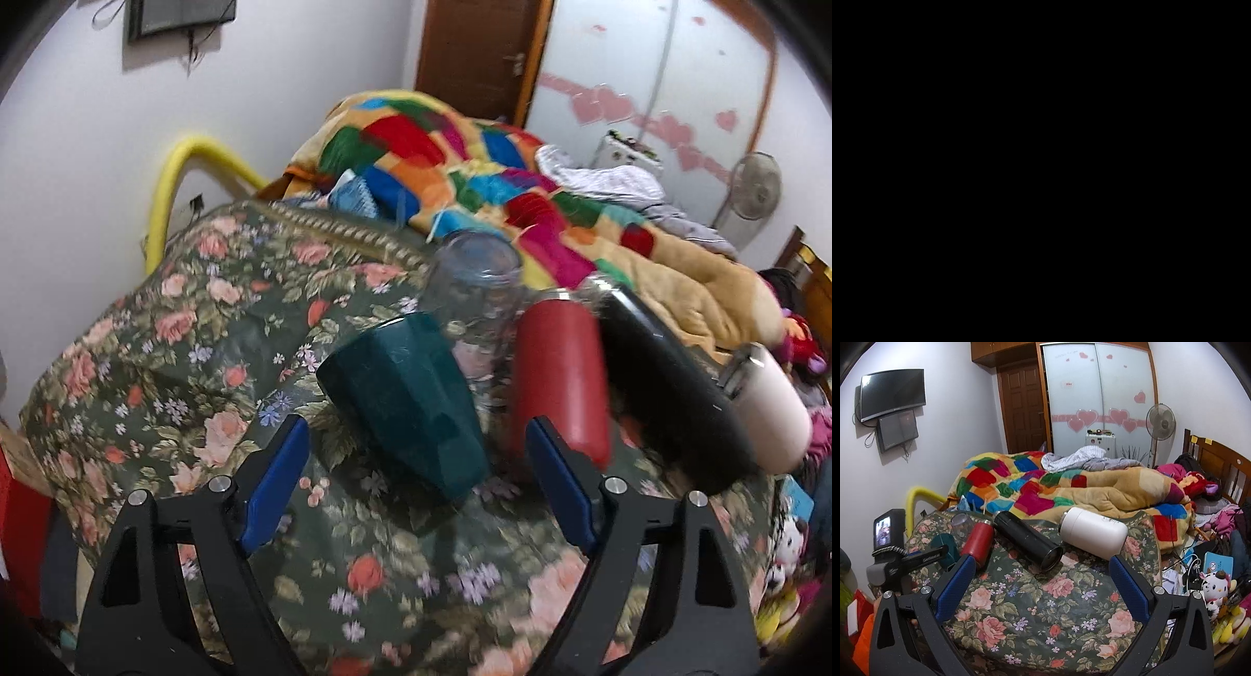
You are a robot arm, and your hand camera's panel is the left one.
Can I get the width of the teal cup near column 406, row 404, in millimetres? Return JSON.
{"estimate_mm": 60}
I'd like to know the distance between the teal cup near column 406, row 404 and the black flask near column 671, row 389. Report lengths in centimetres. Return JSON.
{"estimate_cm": 19.0}
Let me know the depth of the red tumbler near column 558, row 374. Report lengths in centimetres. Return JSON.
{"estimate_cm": 16.2}
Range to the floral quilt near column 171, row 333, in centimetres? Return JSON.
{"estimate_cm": 24.6}
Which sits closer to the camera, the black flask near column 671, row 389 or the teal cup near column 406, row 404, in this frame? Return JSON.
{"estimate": "teal cup"}
